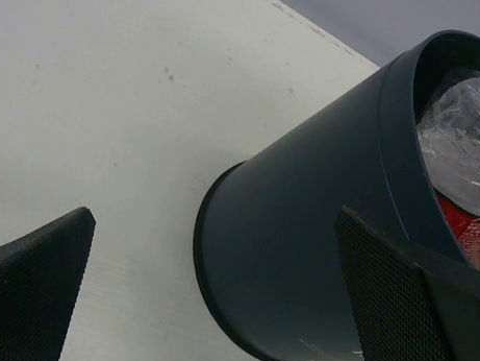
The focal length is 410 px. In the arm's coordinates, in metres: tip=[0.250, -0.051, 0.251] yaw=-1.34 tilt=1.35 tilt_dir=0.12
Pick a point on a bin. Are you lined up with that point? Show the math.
Bin: at (308, 231)
Going straight down, the gripper lands at: (82, 317)
Gap right in the image ≈ 0.109 m
Gap up in the image ≈ 0.042 m
Image right, in the arm's axes = (cos(yaw), sin(yaw)) = (cos(-1.34), sin(-1.34)) = (0.229, -0.973)
Image up, in the arm's axes = (-sin(yaw), cos(yaw)) = (0.973, 0.229)
Move = gap right · image right + gap up · image up = 0.109 · (0.229, -0.973) + 0.042 · (0.973, 0.229) = (0.066, -0.096) m
New position = tip + move = (0.250, -0.051) + (0.066, -0.096) = (0.316, -0.147) m
Length of the move = √(0.066² + (-0.096)²) = 0.116 m
Lined up (within 0.02 m)? 0.116 ≥ 0.02, so no
